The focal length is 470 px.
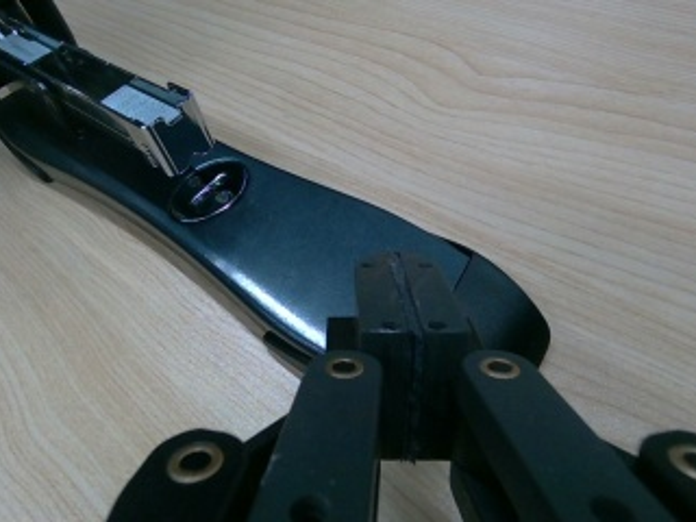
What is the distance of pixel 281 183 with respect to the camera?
151 mm

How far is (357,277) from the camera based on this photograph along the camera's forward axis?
0.300 feet

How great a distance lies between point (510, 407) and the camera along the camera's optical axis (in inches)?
2.36

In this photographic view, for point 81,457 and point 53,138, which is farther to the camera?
point 53,138

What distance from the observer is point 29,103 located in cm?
19.4

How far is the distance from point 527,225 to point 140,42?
23.1 centimetres

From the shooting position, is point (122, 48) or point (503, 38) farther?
point (122, 48)

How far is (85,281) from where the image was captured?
16.0cm

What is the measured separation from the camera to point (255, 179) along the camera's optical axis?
15.3cm

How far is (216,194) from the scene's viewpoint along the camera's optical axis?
150mm

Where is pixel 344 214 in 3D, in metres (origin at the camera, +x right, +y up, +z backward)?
(-0.001, 0.014, -0.139)

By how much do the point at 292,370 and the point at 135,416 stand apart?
0.144 feet

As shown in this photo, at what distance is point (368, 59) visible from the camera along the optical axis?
0.696ft

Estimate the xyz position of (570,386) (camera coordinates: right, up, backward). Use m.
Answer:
(0.054, -0.030, -0.114)

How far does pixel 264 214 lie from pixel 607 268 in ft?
0.329

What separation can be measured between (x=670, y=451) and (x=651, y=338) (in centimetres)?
7.4

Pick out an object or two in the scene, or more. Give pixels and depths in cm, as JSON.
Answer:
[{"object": "metal magazine", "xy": [83, 88], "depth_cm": 14.8}]

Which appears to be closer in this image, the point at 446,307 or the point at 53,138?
the point at 446,307
